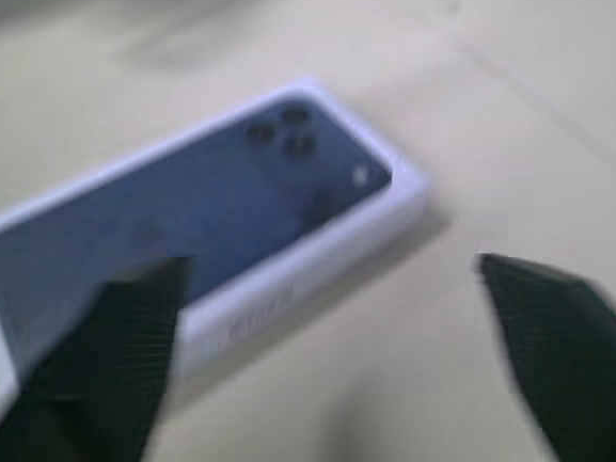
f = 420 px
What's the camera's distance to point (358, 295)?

6.8 inches

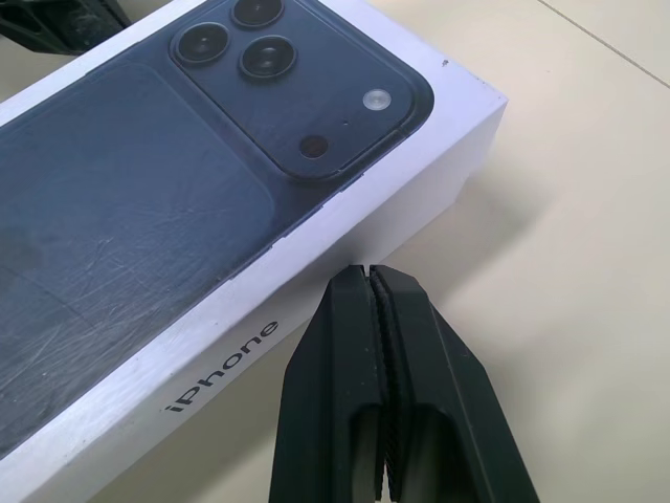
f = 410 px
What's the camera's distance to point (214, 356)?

3.4 inches

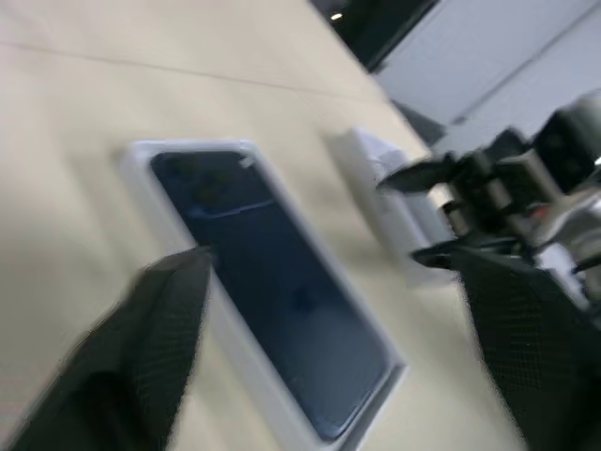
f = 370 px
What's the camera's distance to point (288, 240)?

9.0 inches

